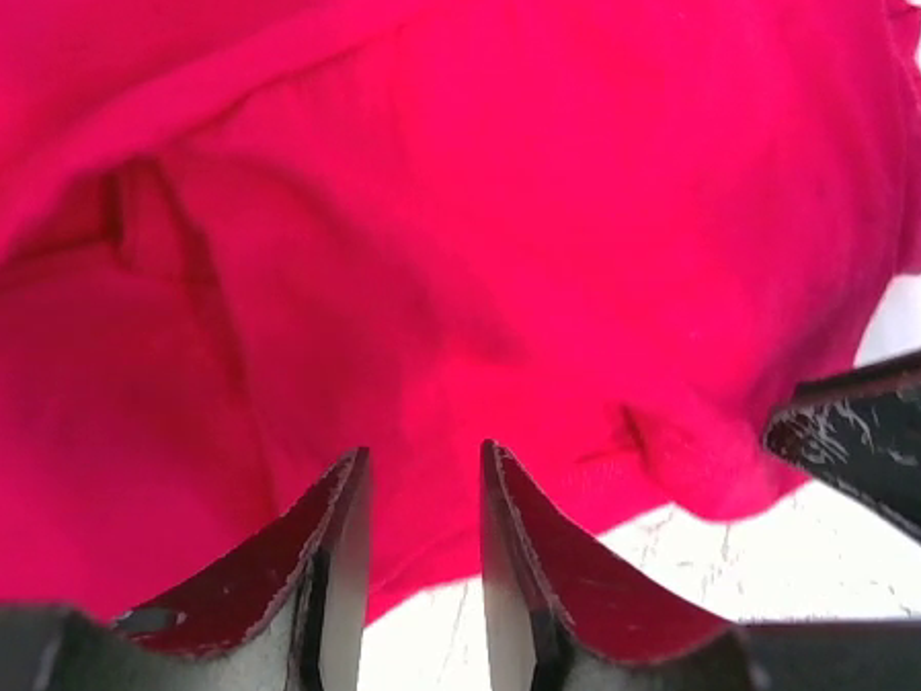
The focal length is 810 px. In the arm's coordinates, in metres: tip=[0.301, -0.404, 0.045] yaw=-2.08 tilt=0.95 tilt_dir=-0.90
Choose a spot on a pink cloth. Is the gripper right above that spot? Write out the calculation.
Pink cloth: pixel (183, 185)
Spot straight below the gripper: (381, 456)
Gap right in the picture ~ -0.039 m
Gap up in the picture ~ 0.051 m
Picture right, in the arm's axes = (cos(yaw), sin(yaw)) = (cos(-2.08), sin(-2.08)) = (-0.487, -0.873)
Picture up, in the arm's axes = (-sin(yaw), cos(yaw)) = (0.873, -0.487)
Move = gap right * picture right + gap up * picture up = -0.039 * (-0.487, -0.873) + 0.051 * (0.873, -0.487) = (0.064, 0.009) m
New position = tip + move = (0.301, -0.404) + (0.064, 0.009) = (0.365, -0.395) m
Distance to move = sqrt(0.064**2 + 0.009**2) = 0.065 m
Lined up (within 0.02 m)? 0.065 >= 0.02, so no
